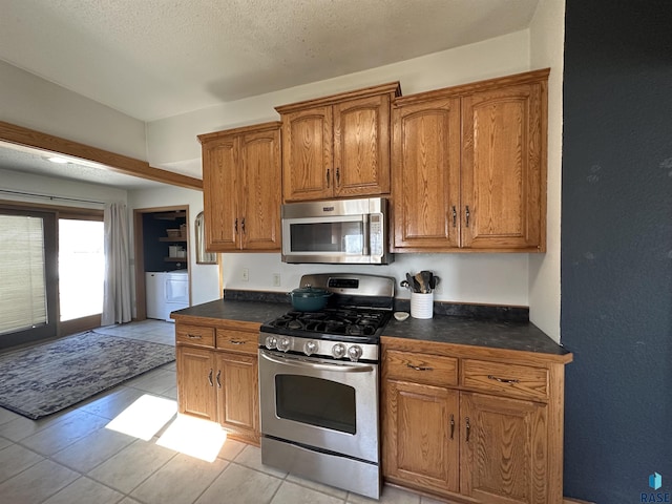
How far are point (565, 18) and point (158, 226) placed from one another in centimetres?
656

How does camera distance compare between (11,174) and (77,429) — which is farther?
(11,174)

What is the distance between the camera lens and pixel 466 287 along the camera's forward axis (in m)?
1.94

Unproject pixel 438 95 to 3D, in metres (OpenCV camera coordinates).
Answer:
(0.60, -0.93, 1.65)

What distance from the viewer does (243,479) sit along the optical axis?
1685 mm

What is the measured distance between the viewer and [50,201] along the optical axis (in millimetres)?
4273

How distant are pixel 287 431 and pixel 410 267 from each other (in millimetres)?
1337

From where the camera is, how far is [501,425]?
136 cm

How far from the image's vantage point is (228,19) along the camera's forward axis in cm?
163

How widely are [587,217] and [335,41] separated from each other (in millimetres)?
1759

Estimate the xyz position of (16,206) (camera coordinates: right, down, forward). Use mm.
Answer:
(-4499, -643, 3936)

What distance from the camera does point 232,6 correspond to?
1540mm

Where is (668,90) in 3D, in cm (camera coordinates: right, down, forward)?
(139, -67, 117)

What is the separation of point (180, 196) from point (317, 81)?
383 centimetres

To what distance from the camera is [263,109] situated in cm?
245

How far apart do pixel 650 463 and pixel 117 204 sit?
687 cm

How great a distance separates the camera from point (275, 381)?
171 cm

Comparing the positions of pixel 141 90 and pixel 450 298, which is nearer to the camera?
pixel 450 298

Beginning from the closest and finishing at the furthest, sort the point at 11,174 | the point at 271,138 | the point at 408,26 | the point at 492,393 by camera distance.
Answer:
the point at 492,393 < the point at 408,26 < the point at 271,138 < the point at 11,174

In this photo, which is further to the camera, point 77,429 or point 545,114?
point 77,429

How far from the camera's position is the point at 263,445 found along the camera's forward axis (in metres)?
1.76

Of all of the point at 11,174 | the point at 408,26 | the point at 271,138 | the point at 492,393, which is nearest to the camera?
the point at 492,393

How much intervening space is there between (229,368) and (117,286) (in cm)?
450
